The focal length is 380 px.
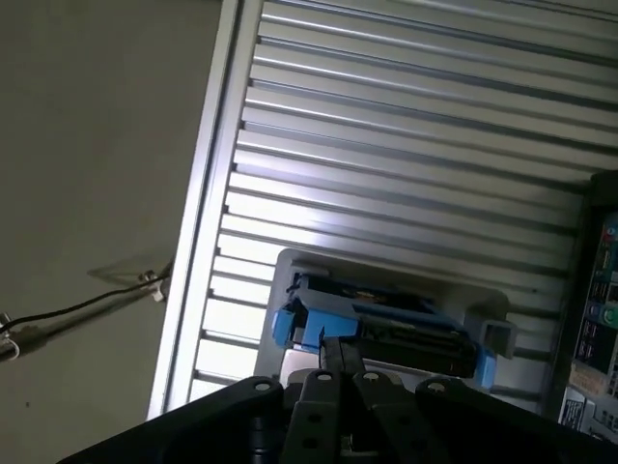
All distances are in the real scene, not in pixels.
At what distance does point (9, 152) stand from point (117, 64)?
431 millimetres

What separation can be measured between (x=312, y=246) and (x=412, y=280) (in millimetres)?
98

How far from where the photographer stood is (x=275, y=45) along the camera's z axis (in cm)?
35.1

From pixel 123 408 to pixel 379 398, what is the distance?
1328 mm

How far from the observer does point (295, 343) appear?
0.195 meters

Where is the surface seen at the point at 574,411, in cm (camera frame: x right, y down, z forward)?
(23.3, 15.6, 33.1)

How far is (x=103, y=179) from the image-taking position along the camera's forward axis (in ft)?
3.780

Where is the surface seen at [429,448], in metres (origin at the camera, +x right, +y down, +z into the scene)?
(0.023, 0.042, 0.074)

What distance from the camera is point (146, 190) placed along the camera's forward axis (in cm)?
114.6

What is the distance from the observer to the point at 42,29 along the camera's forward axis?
115.1 centimetres

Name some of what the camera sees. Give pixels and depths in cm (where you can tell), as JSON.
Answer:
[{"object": "disk", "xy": [386, 330], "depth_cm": 20.0}, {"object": "cable", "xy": [68, 309]}]

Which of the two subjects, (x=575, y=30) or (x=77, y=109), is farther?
(x=77, y=109)

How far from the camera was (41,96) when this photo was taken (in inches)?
45.42

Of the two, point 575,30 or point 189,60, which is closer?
point 575,30

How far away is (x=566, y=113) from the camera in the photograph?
13.58 inches

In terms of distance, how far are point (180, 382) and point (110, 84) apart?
1.106 metres

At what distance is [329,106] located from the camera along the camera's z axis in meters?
0.350
